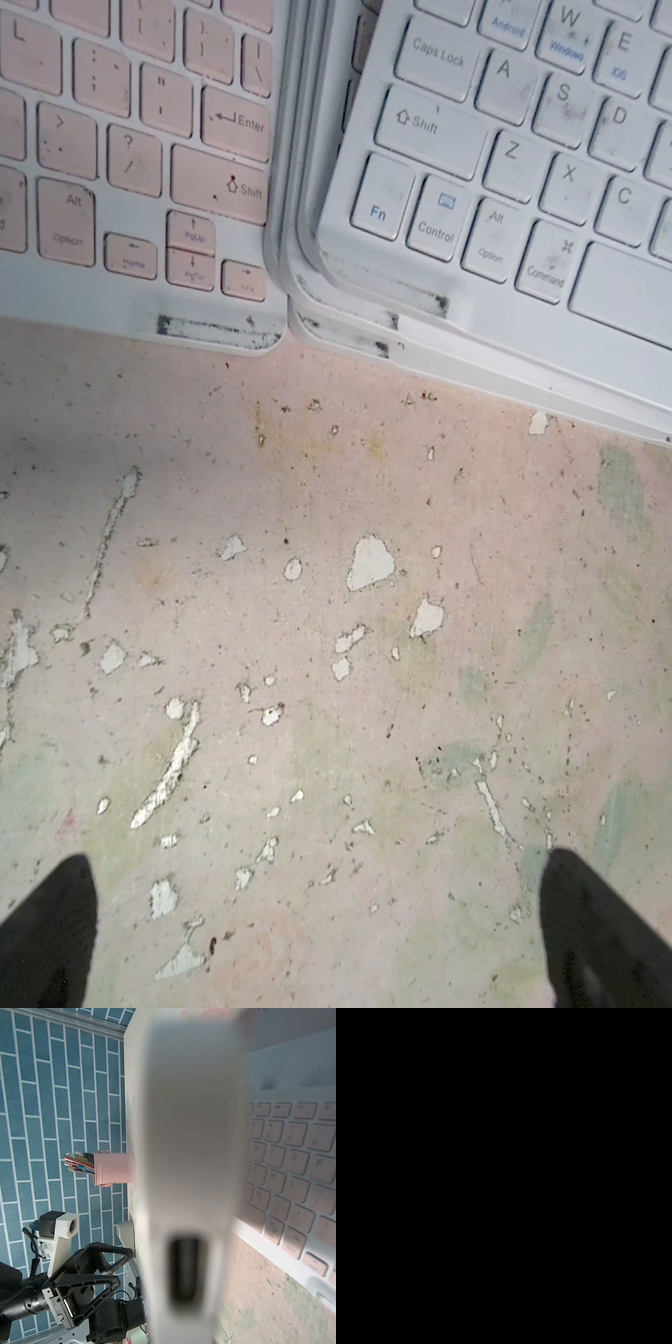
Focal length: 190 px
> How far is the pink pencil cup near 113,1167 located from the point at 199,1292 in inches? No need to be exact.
16 in.
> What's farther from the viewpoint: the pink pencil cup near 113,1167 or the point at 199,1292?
The pink pencil cup near 113,1167.
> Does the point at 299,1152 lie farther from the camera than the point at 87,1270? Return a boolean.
False
